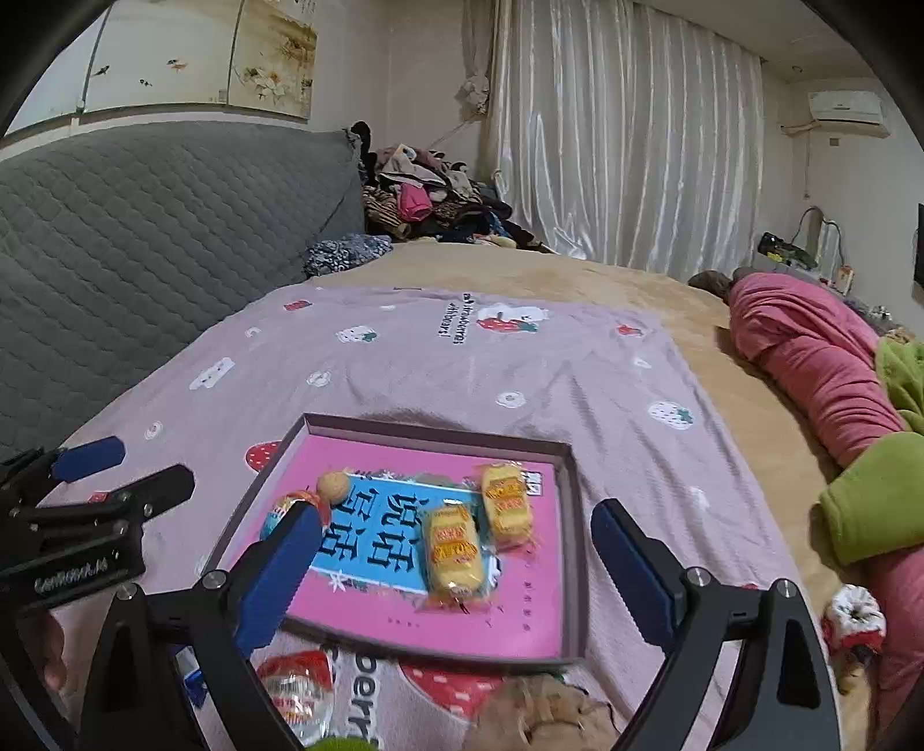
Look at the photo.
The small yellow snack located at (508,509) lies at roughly 0.30 metres from the camera.
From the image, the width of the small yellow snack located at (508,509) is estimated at 0.04 metres.
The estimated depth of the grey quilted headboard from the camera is 0.58 metres.
